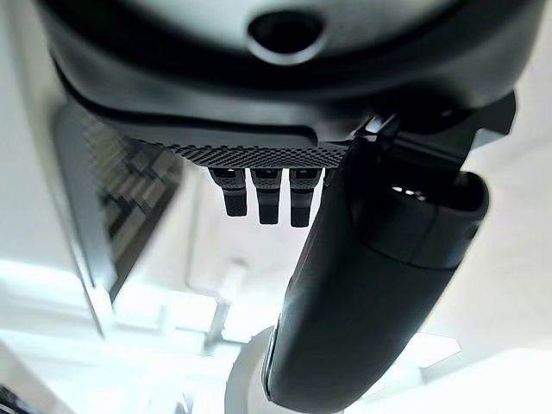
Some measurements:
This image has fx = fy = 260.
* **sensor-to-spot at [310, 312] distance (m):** 0.064
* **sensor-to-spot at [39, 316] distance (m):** 0.243
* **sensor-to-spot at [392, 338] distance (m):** 0.063
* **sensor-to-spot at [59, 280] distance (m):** 0.207
